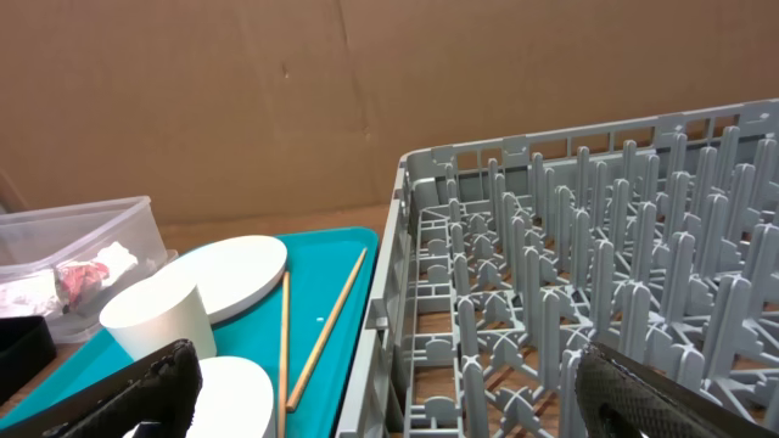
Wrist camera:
Prompt: Teleop check — nudging the hand 10 centimetres forward, would it still be short of the small white cup?
Response: Yes.

Prompt: gripper to the small white cup: go left or go right?
Response: Left.

